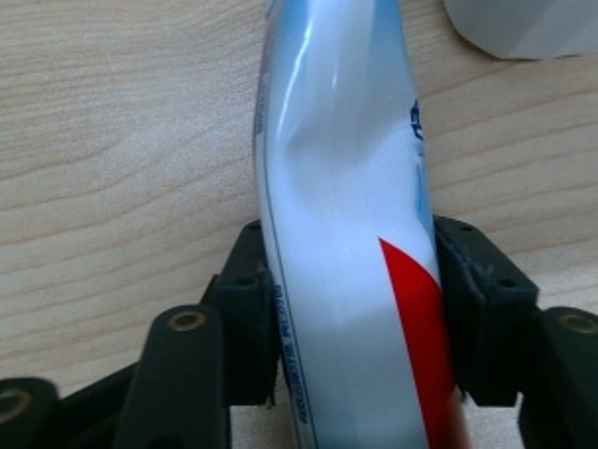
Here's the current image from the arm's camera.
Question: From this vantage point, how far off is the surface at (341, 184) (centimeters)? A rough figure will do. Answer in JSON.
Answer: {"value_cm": 8}

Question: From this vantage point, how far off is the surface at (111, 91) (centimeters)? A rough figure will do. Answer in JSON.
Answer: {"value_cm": 12}

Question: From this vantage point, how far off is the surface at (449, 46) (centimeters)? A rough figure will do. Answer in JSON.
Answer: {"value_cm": 11}

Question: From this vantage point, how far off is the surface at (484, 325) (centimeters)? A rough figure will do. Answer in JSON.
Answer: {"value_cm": 7}

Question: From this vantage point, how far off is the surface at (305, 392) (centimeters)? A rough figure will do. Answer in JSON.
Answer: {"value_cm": 7}

